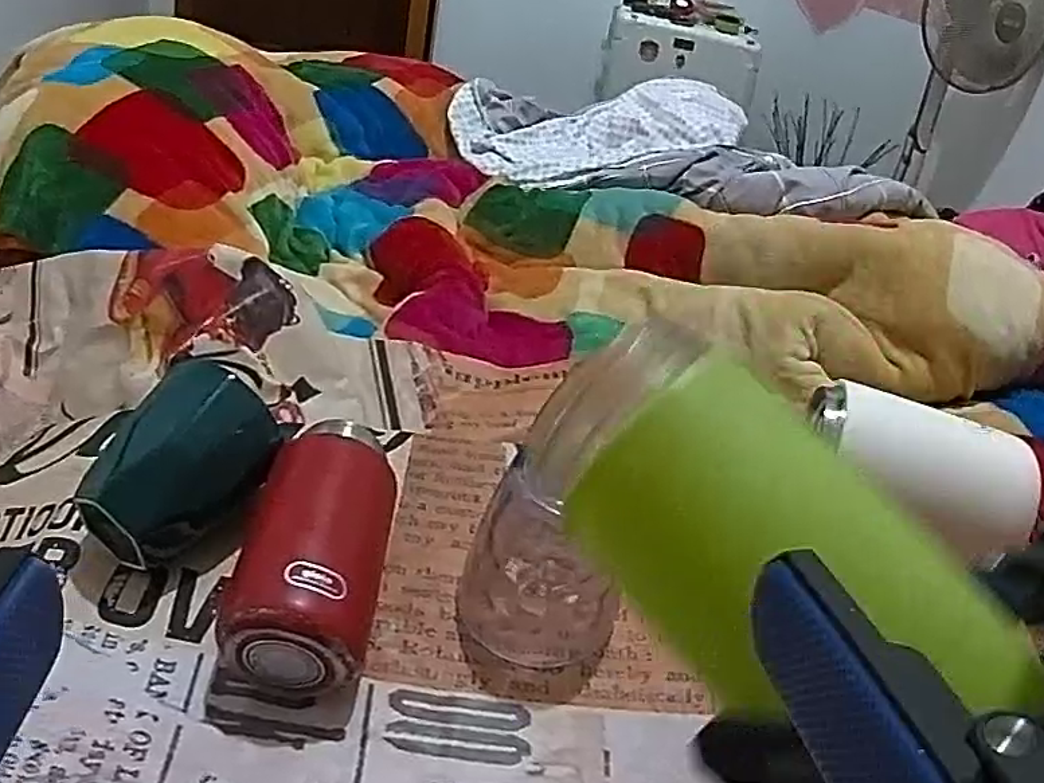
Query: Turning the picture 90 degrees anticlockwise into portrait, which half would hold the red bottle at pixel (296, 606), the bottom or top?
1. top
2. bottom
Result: 2
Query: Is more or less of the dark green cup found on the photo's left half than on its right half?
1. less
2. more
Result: 2
